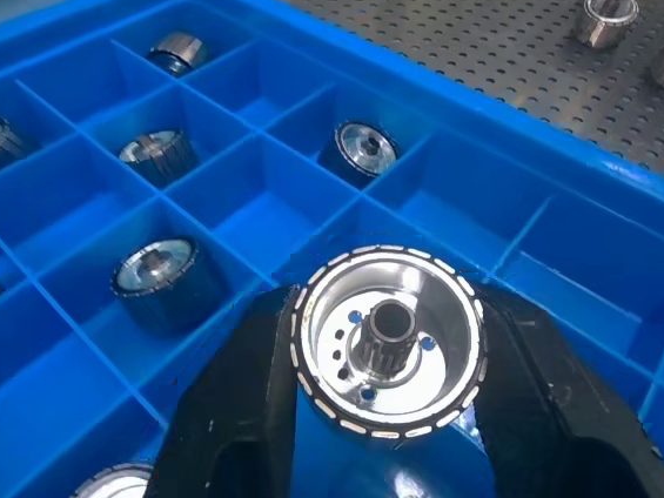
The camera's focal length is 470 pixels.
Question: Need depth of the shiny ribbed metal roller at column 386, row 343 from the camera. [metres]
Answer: Maybe 0.082 metres.

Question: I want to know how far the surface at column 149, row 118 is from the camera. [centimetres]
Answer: The depth is 21.5 centimetres.

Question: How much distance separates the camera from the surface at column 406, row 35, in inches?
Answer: Looks like 13.3 inches.

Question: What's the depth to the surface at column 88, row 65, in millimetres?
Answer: Depth: 234 millimetres.

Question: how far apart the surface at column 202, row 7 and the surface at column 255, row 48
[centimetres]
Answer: Close to 4.3 centimetres.

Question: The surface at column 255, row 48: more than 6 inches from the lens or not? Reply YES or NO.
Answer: YES.

